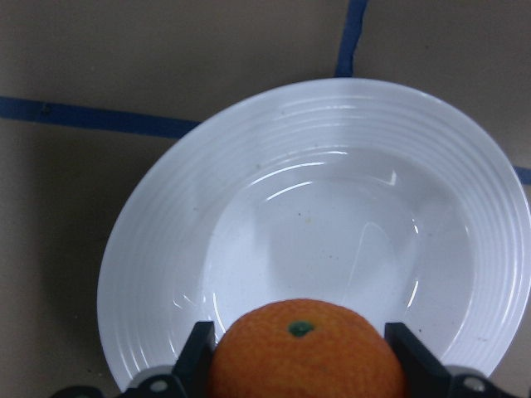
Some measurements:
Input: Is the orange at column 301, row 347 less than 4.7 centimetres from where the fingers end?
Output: Yes.
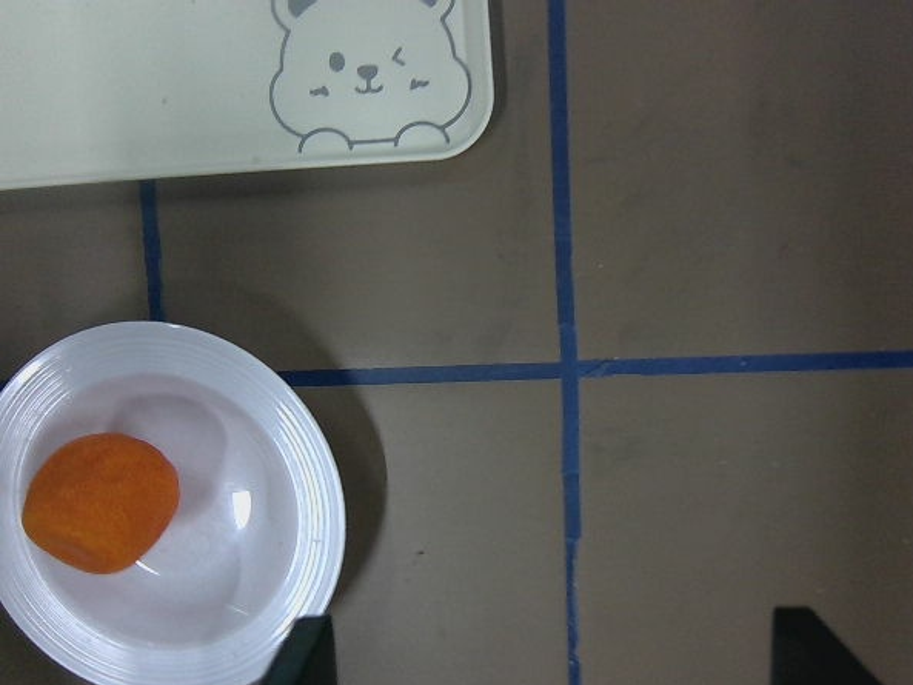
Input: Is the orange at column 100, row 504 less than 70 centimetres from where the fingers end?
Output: Yes.
